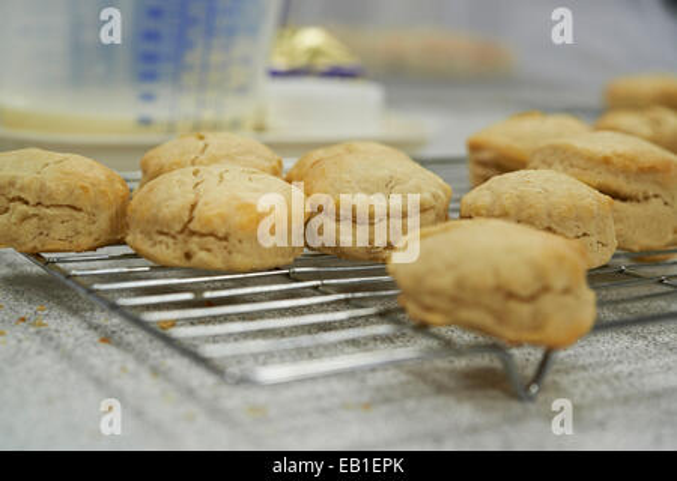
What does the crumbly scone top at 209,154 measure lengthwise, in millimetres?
55 millimetres.

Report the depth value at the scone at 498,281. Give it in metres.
0.365 metres.

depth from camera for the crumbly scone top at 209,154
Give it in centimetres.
48.6 centimetres.

